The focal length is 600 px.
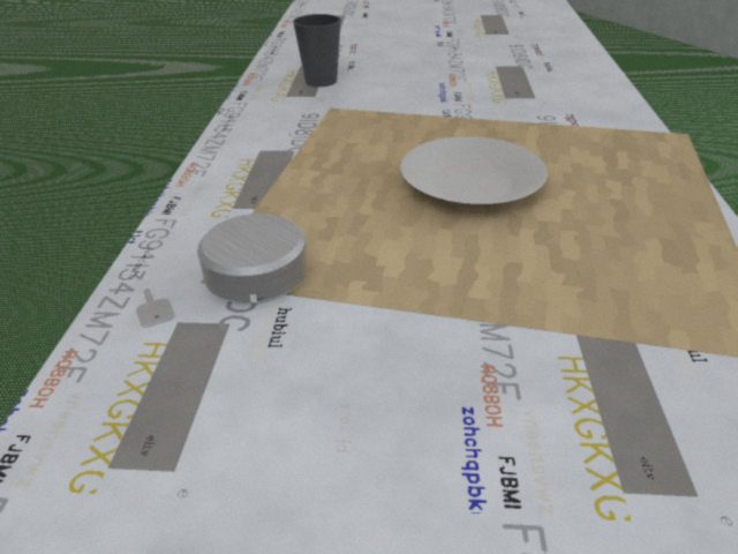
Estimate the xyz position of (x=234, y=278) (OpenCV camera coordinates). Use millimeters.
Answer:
(-100, 1, 450)

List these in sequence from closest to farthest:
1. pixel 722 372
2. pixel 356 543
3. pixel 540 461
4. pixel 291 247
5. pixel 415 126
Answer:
pixel 356 543 → pixel 540 461 → pixel 722 372 → pixel 291 247 → pixel 415 126

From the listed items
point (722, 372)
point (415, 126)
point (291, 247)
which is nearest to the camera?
point (722, 372)

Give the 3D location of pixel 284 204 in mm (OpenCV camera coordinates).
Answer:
(-83, -70, 589)

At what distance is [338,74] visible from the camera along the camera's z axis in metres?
0.887

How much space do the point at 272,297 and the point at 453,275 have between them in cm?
14.7

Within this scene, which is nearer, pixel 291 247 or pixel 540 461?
pixel 540 461

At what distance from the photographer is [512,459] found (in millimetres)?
352

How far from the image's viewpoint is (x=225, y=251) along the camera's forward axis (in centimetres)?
46.6

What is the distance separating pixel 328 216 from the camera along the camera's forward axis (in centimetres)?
57.0

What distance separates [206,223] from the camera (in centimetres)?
56.6

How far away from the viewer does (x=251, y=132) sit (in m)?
0.729

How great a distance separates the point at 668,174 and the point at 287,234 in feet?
1.331

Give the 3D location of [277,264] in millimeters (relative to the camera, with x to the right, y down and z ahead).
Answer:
(-69, -9, 454)

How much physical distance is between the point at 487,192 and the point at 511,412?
27.3cm

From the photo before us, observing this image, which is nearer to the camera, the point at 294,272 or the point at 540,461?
the point at 540,461

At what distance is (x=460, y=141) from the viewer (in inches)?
25.80

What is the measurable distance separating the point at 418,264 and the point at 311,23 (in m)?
0.495

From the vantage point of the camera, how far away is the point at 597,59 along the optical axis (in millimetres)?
919

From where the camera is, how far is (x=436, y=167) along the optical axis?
0.633 metres

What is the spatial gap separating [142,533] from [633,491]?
268mm

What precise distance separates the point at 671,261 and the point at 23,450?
19.50 inches

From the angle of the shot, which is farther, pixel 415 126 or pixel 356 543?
pixel 415 126
